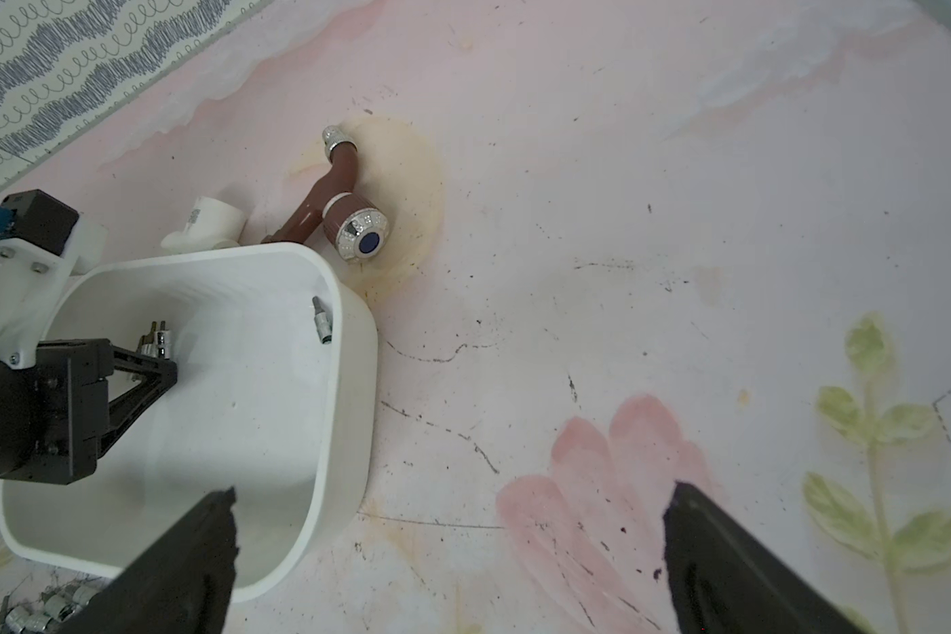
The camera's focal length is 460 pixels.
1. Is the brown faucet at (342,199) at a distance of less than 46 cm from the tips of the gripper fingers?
Yes.
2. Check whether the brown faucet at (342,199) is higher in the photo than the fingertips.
Yes.
